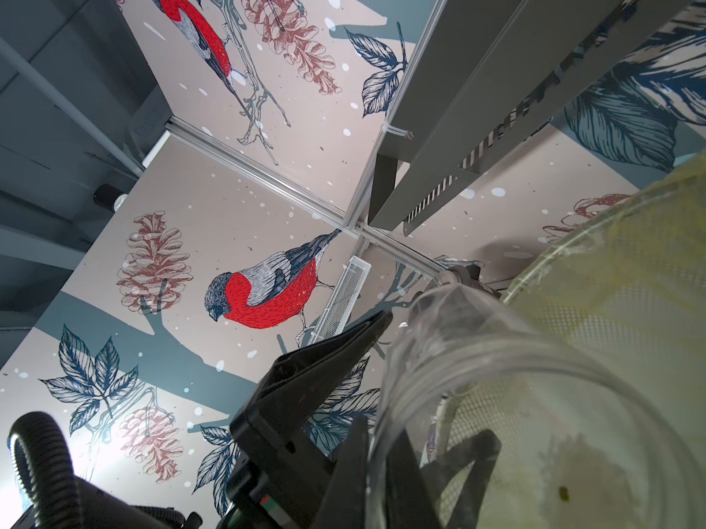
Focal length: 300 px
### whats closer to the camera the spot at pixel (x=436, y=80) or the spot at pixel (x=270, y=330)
The spot at pixel (x=436, y=80).

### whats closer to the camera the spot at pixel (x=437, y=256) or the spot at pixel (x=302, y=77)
The spot at pixel (x=302, y=77).

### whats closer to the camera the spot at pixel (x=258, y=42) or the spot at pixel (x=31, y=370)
The spot at pixel (x=258, y=42).

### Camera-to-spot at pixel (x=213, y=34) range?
0.509 meters.

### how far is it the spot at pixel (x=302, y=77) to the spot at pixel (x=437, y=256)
0.538 meters.

